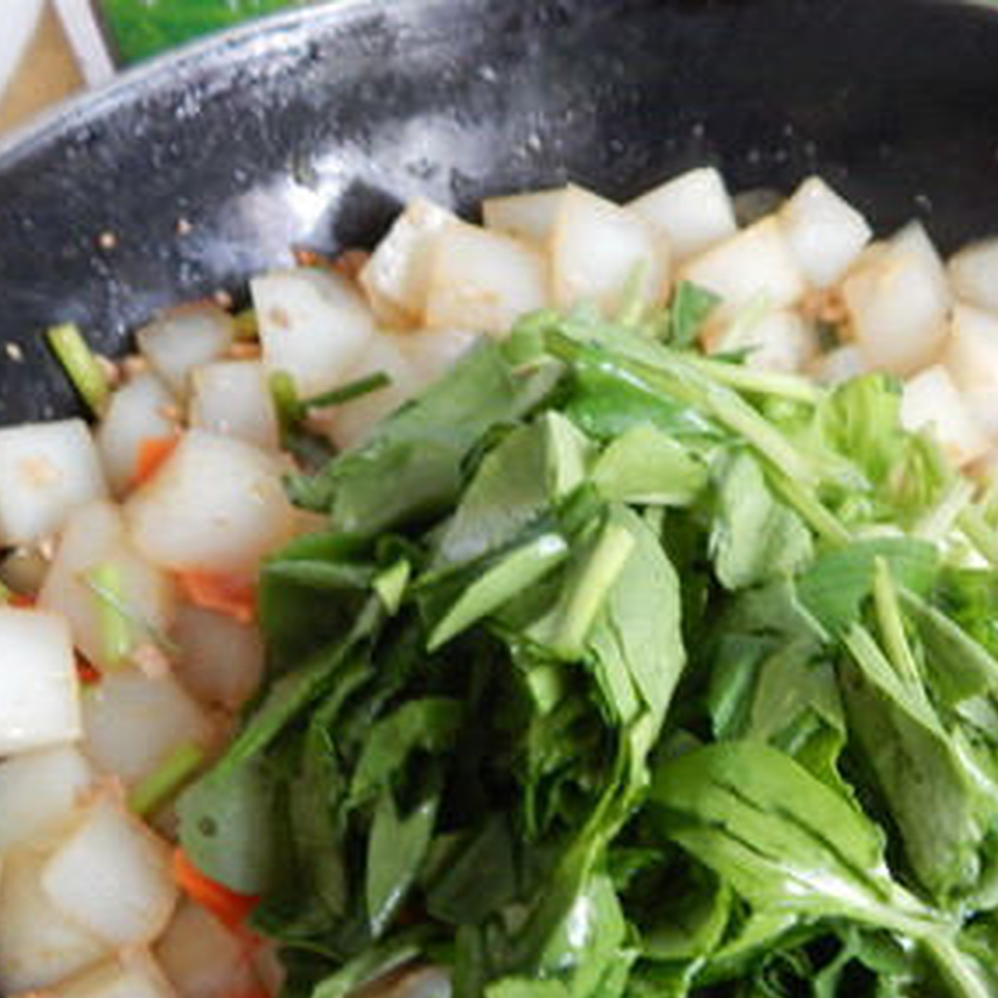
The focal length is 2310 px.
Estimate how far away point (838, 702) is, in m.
0.297
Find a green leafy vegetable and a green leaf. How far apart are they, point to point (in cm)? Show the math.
Green leafy vegetable: pixel (688, 838), depth ≈ 29.0 cm
Green leaf: pixel (779, 835), depth ≈ 28.5 cm
Gap across the image ≈ 1.1 cm
Depth gap = 29.0 − 28.5 = 0.5 cm
Distance = √(gap across the image² + depth gap²) = √(1.1² + 0.5²) = 1.2 cm
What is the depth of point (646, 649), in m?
0.292
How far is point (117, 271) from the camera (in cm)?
36.9
